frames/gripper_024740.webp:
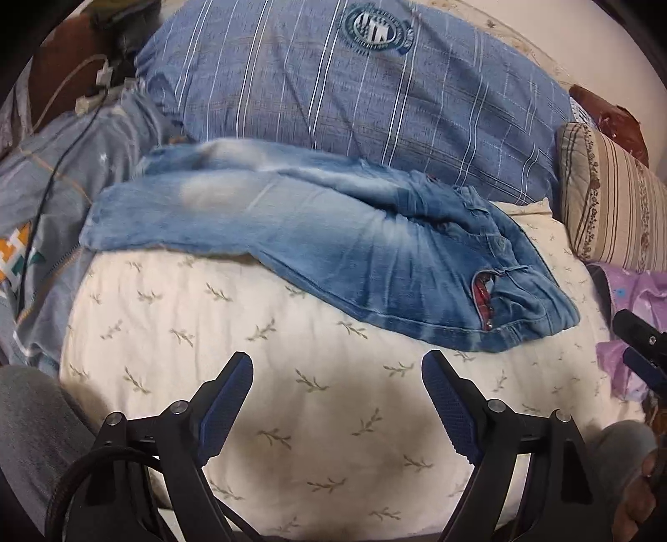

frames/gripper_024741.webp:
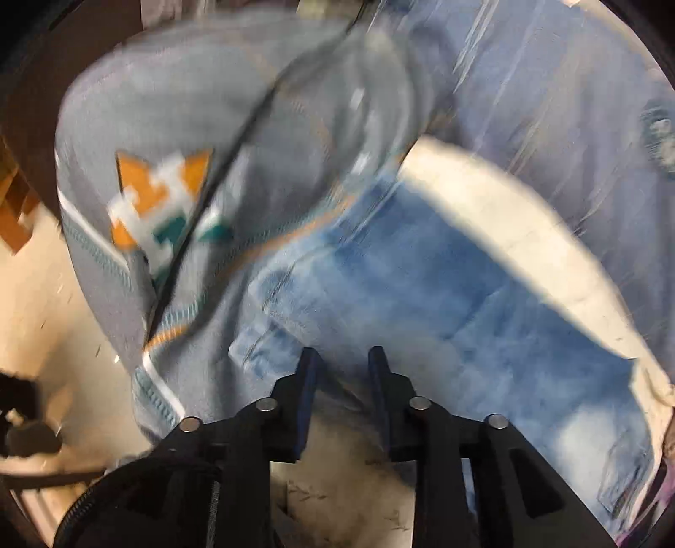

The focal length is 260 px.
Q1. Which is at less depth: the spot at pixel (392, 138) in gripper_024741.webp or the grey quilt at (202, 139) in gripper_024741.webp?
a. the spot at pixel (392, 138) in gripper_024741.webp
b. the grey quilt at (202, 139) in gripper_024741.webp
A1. b. the grey quilt at (202, 139) in gripper_024741.webp

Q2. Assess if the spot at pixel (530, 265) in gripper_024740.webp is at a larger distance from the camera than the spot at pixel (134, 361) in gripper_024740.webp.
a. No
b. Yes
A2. b. Yes

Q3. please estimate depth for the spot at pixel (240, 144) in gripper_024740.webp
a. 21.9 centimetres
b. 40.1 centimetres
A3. b. 40.1 centimetres

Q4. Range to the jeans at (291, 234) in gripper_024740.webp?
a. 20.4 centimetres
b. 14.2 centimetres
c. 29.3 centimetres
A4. c. 29.3 centimetres

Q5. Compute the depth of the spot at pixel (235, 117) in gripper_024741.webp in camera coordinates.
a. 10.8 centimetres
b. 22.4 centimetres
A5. b. 22.4 centimetres

